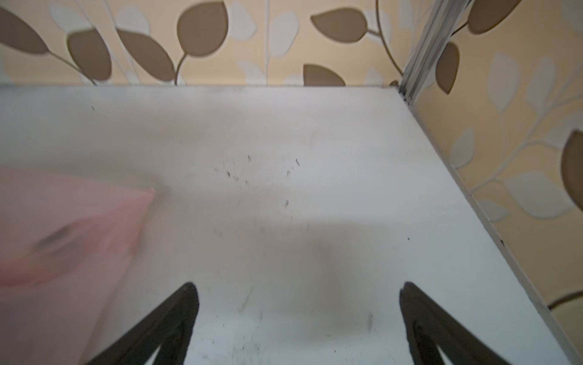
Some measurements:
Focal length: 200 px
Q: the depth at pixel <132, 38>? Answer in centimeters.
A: roughly 37.2 centimeters
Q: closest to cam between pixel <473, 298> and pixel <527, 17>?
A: pixel <473, 298>
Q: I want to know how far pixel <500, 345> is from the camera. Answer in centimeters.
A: roughly 18.5 centimeters
